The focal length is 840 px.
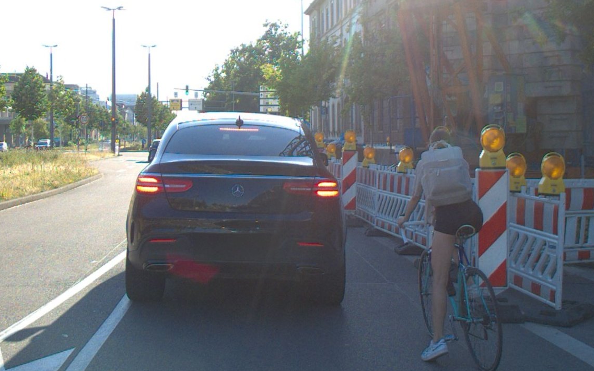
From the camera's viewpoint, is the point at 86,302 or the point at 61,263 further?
the point at 61,263

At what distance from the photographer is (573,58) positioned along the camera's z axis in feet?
53.2

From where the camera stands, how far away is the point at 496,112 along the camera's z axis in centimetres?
1529

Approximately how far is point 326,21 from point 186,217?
199ft

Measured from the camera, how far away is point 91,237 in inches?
493

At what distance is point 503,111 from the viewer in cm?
1516

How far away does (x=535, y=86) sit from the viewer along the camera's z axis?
1662 cm

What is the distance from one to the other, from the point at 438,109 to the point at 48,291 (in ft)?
32.0

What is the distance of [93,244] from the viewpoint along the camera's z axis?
11.6 m

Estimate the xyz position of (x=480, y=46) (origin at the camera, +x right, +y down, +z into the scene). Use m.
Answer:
(3.74, -2.71, 17.26)

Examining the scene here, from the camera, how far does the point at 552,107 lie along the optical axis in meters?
16.7

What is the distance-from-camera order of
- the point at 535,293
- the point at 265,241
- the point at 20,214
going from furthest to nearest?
the point at 20,214 → the point at 535,293 → the point at 265,241

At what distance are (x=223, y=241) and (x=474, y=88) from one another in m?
9.35

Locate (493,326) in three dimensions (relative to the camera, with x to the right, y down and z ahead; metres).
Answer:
(1.32, 0.90, 5.79)

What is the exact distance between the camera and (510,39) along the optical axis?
17065 mm

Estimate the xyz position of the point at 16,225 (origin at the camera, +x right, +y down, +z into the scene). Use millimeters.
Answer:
(-4703, 646, 14020)

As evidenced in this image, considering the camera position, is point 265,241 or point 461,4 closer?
point 265,241

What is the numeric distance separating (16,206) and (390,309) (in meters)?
11.6

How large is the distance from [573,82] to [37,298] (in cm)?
1176

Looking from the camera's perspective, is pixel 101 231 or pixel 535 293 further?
pixel 101 231

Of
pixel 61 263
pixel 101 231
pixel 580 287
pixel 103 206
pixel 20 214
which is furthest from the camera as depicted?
pixel 103 206

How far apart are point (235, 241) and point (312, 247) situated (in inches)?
25.6

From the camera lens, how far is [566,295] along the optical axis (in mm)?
8741
